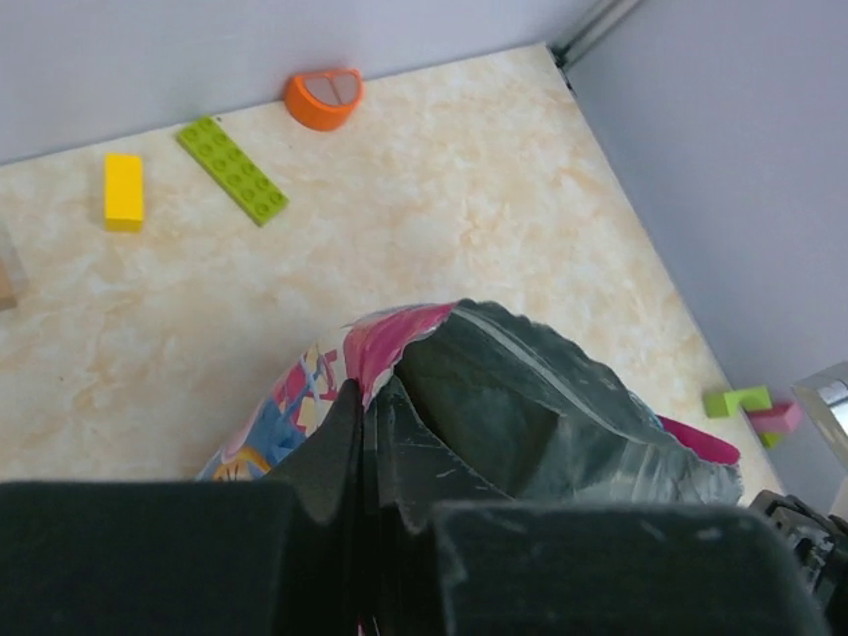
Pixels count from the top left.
- I'm curious how wide the orange toy is. In mm, please.
- roughly 64 millimeters
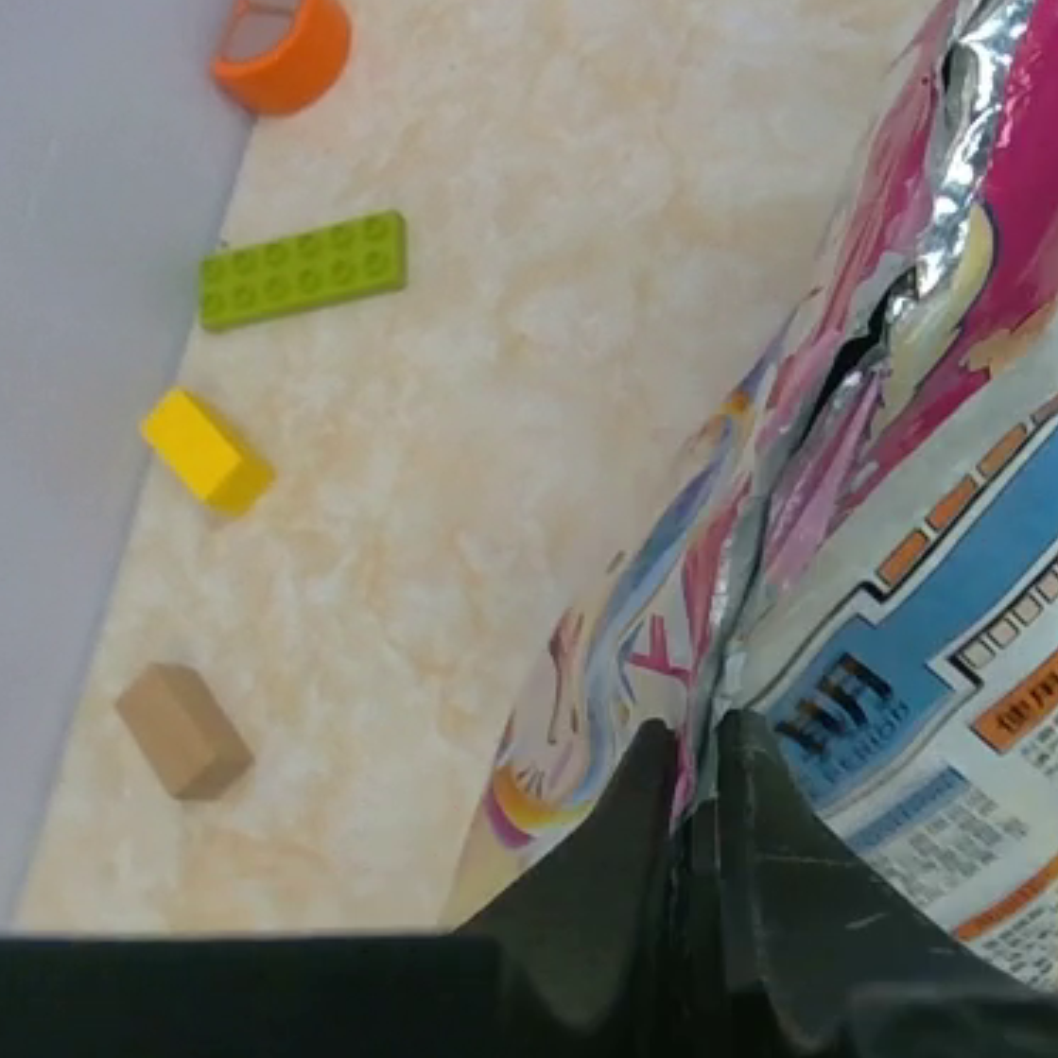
- I'm curious how wide the small tan block is. In mm, please.
- roughly 33 millimeters
